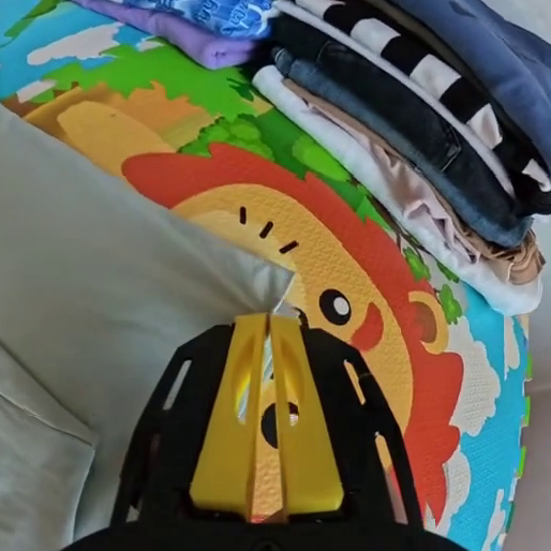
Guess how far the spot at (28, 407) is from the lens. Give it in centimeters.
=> 11.6 cm
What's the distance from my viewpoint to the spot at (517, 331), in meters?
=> 0.427 m
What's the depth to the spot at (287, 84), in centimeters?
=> 34.1 cm
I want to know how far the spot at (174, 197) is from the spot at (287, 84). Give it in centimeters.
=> 22.7 cm
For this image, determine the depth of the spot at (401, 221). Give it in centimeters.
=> 36.1 cm
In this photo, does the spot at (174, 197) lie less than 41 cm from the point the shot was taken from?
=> yes
